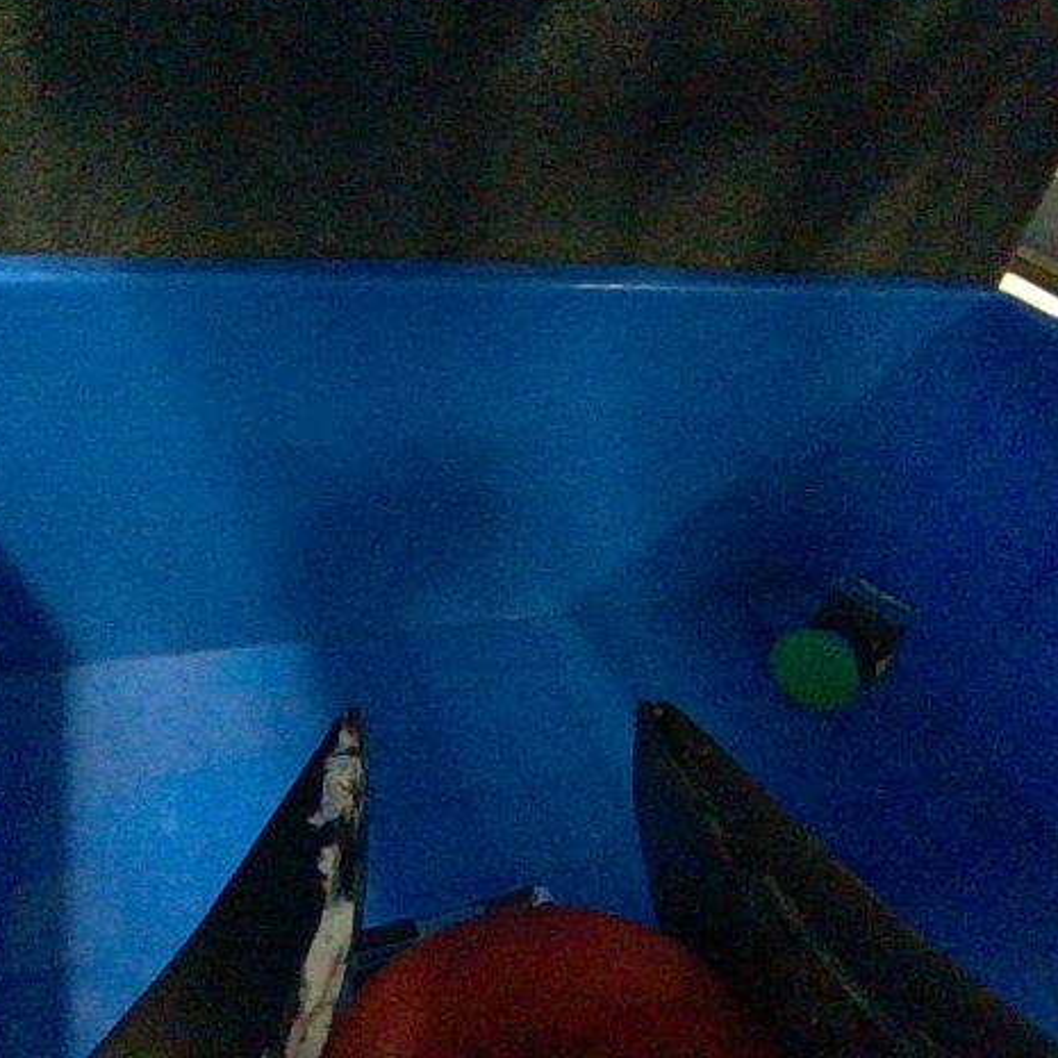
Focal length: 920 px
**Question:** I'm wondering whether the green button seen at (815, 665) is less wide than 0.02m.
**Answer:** no

